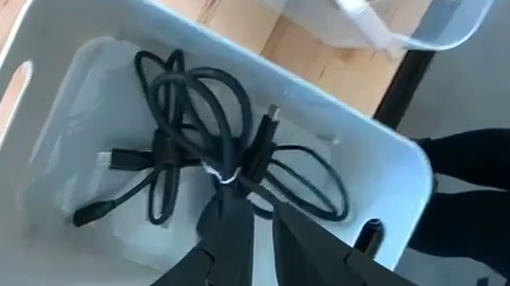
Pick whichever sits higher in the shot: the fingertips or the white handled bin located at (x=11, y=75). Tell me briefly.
In the shot, the white handled bin located at (x=11, y=75) appears higher than the fingertips.
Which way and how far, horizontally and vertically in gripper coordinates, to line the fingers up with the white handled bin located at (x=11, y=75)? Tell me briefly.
You'd move 9.1 cm left and 3.8 cm up.
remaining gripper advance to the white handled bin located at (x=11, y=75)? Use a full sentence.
In the pointing direction, the distance still to close between the jaws and the white handled bin located at (x=11, y=75) is 4.1 cm.
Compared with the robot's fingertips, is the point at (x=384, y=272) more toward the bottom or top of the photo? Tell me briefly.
The point at (x=384, y=272) is closer to the bottom edge than the robot's fingertips.
